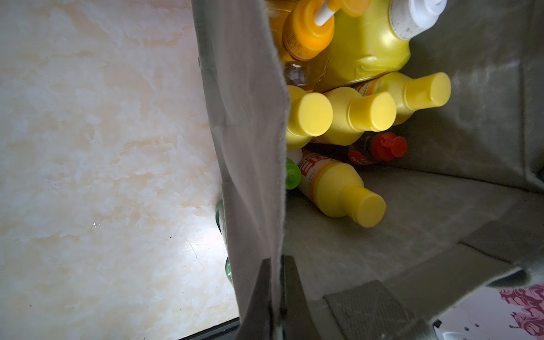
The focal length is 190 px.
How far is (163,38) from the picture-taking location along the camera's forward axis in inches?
11.42

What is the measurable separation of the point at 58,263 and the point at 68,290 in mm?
44

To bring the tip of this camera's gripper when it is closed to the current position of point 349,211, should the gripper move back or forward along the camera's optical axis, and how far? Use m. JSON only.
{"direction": "forward", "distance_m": 0.072}

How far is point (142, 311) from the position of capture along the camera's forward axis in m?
0.328

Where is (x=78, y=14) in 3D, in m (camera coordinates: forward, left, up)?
(0.254, 0.263, 0.187)

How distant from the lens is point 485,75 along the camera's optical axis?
160mm

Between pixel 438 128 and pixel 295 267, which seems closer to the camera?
pixel 295 267

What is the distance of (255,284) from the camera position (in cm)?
7.6

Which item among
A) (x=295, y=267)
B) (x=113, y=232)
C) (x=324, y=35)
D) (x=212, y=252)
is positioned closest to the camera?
(x=295, y=267)

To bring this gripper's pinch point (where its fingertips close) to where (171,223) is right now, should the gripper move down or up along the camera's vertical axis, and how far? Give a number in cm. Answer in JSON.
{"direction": "down", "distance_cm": 4.7}

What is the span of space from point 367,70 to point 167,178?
31.7 centimetres

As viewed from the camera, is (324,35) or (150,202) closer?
(324,35)

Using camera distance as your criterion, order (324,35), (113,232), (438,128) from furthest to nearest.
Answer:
(113,232), (438,128), (324,35)

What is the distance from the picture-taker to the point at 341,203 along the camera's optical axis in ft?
0.580

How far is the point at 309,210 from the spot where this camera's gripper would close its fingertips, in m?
0.118

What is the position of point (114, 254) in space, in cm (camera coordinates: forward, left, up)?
(30.4, 25.6, -13.7)

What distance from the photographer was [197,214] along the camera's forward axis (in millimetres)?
339

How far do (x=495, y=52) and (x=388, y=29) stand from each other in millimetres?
86

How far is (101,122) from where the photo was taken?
27.7 centimetres

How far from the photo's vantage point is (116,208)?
0.296 meters

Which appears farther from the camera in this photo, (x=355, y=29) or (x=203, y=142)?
(x=203, y=142)

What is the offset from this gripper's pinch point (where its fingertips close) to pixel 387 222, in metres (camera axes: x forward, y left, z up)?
(0.077, -0.103, 0.000)

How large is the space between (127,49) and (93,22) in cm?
4.6

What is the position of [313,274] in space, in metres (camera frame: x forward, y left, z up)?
(0.132, -0.027, -0.072)

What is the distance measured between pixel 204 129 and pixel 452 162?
1.095 ft

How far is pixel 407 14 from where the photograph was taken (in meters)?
0.150

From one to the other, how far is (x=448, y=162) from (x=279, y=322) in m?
0.229
